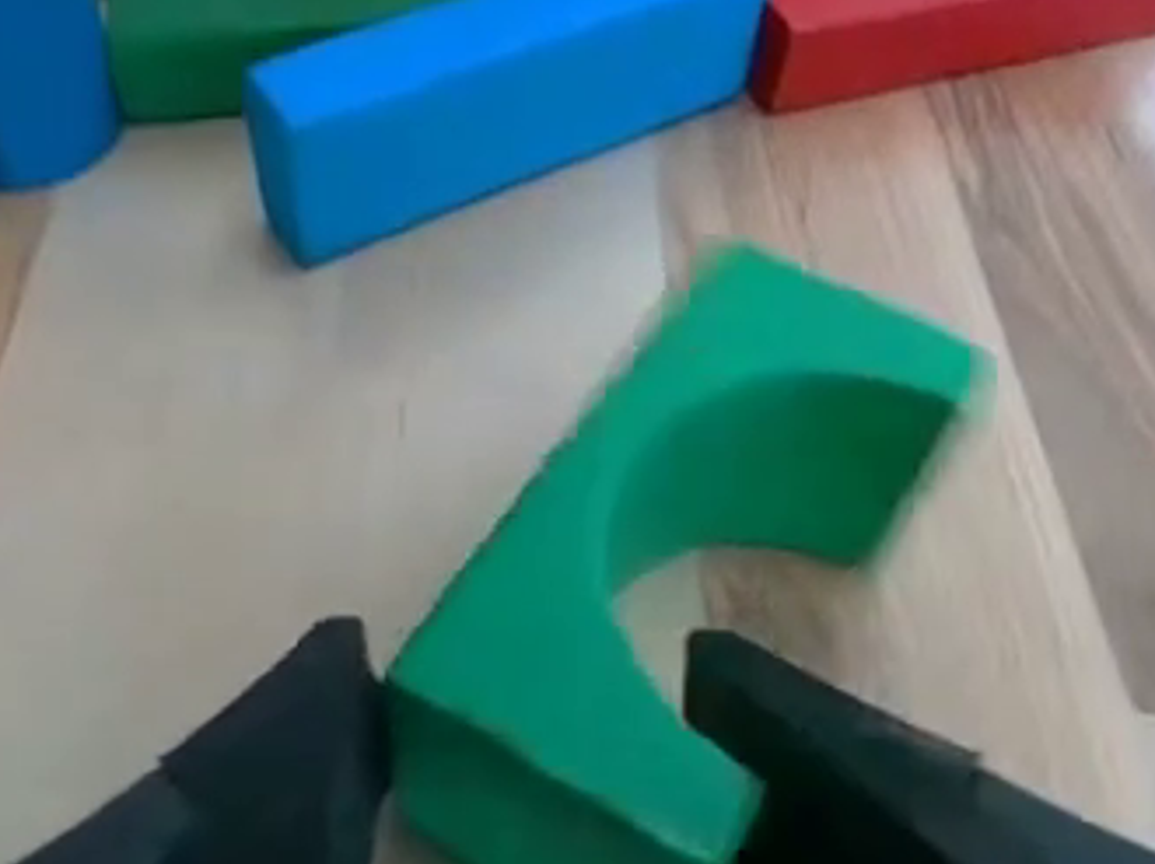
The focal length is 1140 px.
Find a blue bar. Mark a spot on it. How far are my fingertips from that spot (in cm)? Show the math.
Where the fingertips would meet: at (538, 675), depth ≈ 10.9 cm
Blue bar: at (421, 110), depth ≈ 14.6 cm
Ahead = object depth − fingertip depth = 14.6 − 10.9 = 3.7 cm
Right of the fingertips ≈ -1.1 cm
Down from the fingertips ≈ -6.6 cm
Total distance = √(ahead² + right² + down²) = √(3.7² + (-1.1)² + (-6.6)²) = 7.6 cm
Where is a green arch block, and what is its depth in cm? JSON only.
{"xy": [754, 442], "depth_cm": 11.3}
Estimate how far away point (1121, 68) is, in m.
0.181
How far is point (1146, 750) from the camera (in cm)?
11.5
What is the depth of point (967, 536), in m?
0.130
